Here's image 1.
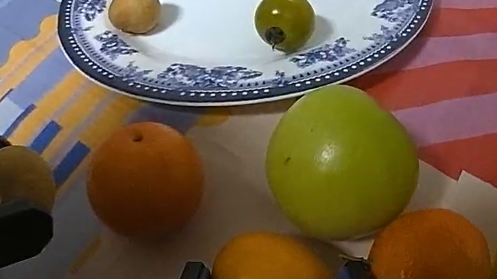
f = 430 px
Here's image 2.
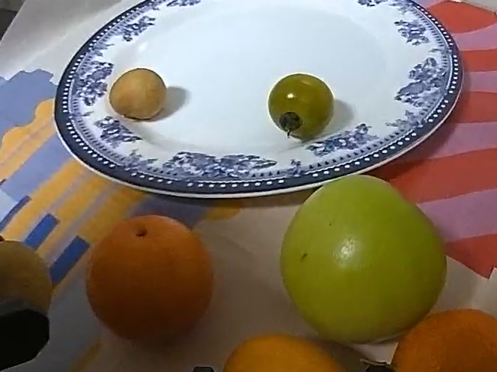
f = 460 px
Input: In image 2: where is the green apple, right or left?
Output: right
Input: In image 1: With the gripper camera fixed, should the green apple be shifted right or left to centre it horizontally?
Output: left
